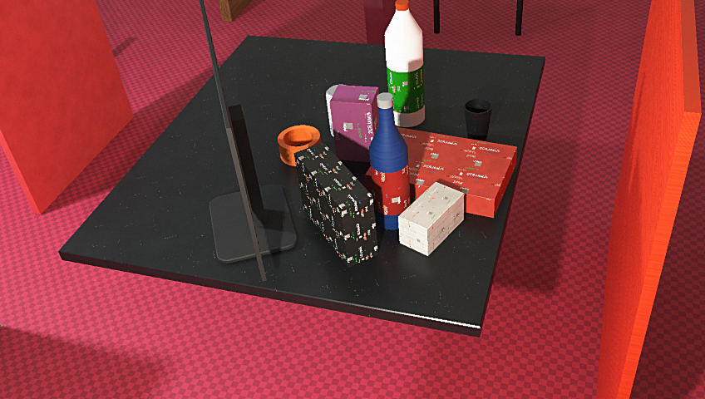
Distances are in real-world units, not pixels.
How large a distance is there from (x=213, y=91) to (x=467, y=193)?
865 mm

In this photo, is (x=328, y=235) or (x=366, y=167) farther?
(x=366, y=167)

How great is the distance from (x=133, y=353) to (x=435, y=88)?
1.151 meters

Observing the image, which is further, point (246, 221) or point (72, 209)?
point (72, 209)

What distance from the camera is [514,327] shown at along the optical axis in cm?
207.5

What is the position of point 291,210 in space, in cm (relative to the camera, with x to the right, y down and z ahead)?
(-13.4, 2.5, 160.6)

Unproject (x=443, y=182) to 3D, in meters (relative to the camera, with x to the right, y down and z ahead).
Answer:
(0.194, -0.036, 1.553)

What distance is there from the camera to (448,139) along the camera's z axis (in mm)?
1673

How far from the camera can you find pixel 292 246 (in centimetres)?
150.9

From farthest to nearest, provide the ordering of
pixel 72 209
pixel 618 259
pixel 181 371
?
pixel 72 209, pixel 181 371, pixel 618 259

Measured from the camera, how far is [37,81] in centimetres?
256.7

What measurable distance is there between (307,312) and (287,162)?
0.624m

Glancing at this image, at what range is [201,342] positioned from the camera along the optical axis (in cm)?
213.6

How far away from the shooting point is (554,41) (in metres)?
3.320

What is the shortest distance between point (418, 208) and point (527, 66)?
733 millimetres

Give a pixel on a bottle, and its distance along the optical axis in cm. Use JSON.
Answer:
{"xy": [389, 167], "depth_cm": 142.4}

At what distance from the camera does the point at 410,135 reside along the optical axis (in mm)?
1699

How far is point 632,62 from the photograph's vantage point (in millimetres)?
3122
